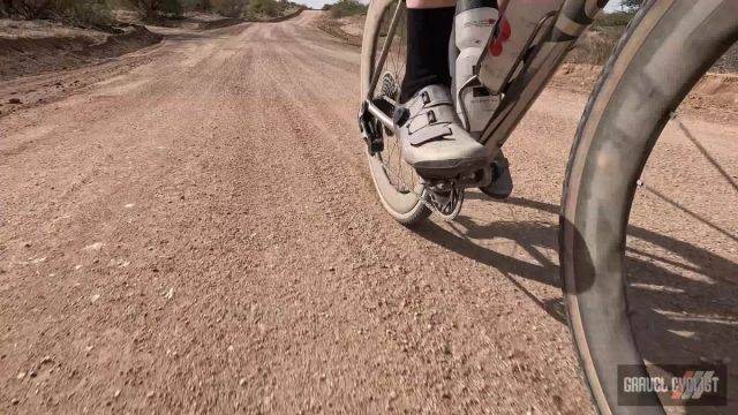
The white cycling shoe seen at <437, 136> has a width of 107 millimeters.
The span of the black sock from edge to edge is 76 millimeters.
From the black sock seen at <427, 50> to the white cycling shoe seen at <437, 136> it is 212 millimeters.
